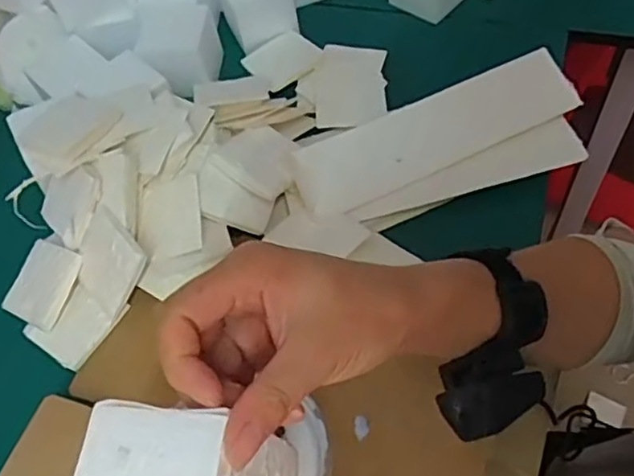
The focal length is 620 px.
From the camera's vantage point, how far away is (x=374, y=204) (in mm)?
536

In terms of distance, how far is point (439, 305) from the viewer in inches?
11.50

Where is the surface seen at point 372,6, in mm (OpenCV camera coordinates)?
(61, -257, 689)

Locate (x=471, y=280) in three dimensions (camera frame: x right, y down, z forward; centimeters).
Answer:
(8.0, 2.2, 32.2)

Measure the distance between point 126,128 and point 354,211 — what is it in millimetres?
215

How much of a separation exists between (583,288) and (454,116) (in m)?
0.233

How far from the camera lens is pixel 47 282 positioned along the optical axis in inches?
20.72

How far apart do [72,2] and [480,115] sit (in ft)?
1.385

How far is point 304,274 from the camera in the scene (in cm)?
26.9

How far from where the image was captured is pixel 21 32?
0.647 m

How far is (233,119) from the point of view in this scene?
0.572 meters

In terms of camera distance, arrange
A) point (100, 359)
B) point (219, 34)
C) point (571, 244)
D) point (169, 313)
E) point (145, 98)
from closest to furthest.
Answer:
1. point (169, 313)
2. point (571, 244)
3. point (100, 359)
4. point (145, 98)
5. point (219, 34)

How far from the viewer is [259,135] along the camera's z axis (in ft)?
1.797

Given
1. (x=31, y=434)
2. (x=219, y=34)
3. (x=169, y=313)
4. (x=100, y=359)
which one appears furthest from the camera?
(x=219, y=34)

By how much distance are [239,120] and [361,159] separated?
0.391 feet

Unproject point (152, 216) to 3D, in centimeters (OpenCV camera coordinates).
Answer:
(-13.9, -1.8, 52.6)

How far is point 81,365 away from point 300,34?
1.303ft

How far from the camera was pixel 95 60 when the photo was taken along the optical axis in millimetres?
608

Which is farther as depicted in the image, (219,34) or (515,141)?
(219,34)

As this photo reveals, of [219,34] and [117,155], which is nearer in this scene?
[117,155]

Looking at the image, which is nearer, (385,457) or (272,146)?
(385,457)

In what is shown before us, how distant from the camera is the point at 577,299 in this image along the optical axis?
1.194 feet

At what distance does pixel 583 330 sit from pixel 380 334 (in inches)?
6.54
